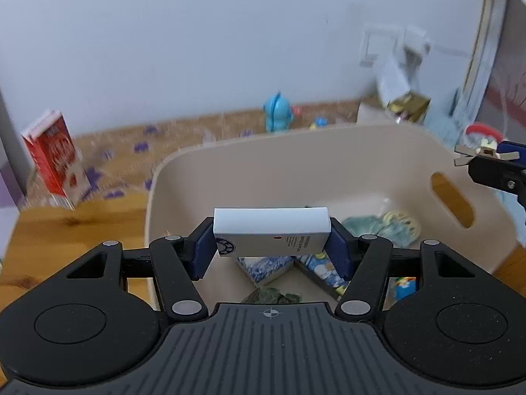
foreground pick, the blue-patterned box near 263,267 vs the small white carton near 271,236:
The small white carton.
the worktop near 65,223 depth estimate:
31.4cm.
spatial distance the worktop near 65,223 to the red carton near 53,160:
9.2cm.
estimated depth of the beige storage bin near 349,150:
31.1cm.
